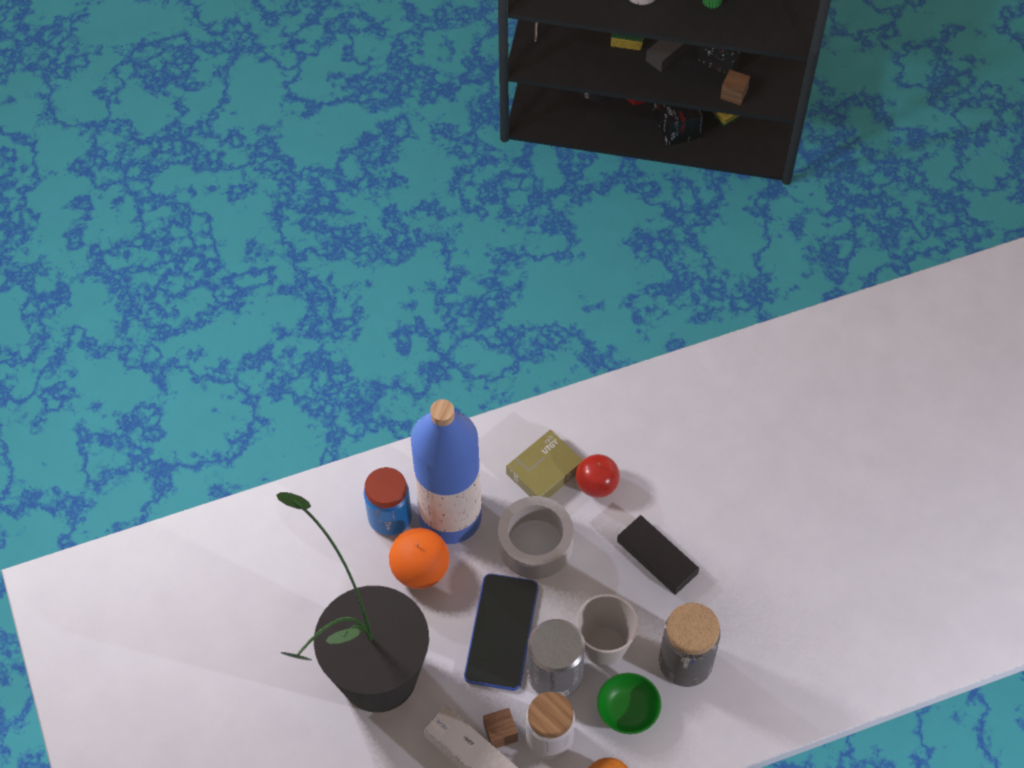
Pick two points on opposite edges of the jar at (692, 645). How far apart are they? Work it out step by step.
Actual size ≈ 7.2 cm
Endpoints: (662, 638), (716, 651)
Apparent size = √((716 − 662)² + (651 − 638)²) = 56 px
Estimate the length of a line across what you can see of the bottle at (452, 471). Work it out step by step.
Actual size ≈ 8.5 cm
Endpoints: (414, 473), (479, 470)
Apparent size = √((479 − 414)² + (473 − 470)²) = 65 px
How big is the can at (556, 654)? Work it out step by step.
Actual size ≈ 9.9 cm
Endpoints: (556, 619), (556, 692)
Apparent size = 692 − 619 = 73 px
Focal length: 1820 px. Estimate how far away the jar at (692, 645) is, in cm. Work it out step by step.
Depth = focal length × actual size ÷ apparent size = 1820 × 7.2 ÷ 56 = 234.0 cm
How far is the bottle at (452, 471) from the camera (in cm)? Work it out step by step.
Depth = focal length × actual size ÷ apparent size = 1820 × 8.5 ÷ 65 = 238.0 cm
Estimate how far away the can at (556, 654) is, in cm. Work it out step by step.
Depth = focal length × actual size ÷ apparent size = 1820 × 9.9 ÷ 73 = 246.8 cm
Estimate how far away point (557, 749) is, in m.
2.352
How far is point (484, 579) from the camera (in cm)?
250.6
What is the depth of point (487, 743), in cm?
236.5
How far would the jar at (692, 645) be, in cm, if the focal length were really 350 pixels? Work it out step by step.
Depth = focal length × actual size ÷ apparent size = 350 × 7.2 ÷ 56 = 45.0 cm
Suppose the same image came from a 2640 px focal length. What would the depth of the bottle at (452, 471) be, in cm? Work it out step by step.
Depth = focal length × actual size ÷ apparent size = 2640 × 8.5 ÷ 65 = 345.2 cm
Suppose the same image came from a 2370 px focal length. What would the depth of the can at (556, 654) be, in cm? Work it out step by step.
Depth = focal length × actual size ÷ apparent size = 2370 × 9.9 ÷ 73 = 321.4 cm
